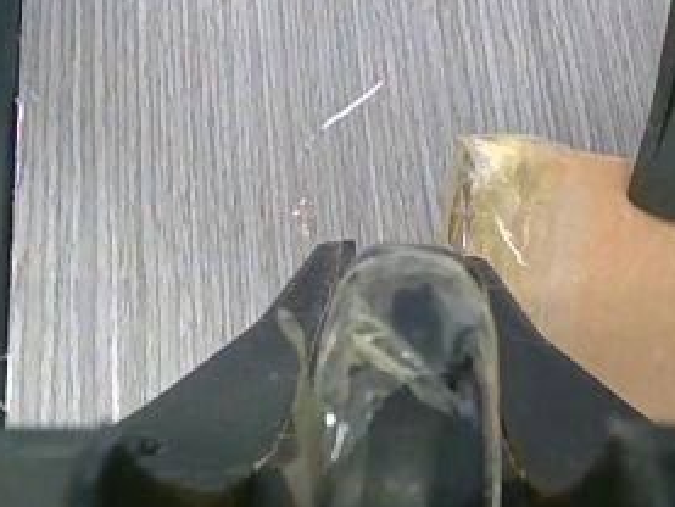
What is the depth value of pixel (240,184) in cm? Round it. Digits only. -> 28
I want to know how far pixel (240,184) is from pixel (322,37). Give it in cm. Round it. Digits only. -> 5
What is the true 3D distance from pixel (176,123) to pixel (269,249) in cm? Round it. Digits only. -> 5
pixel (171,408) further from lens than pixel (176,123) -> No
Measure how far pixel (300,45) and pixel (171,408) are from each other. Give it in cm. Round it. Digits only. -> 22
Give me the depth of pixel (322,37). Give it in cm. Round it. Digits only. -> 30
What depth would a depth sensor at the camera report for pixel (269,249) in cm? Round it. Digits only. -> 28
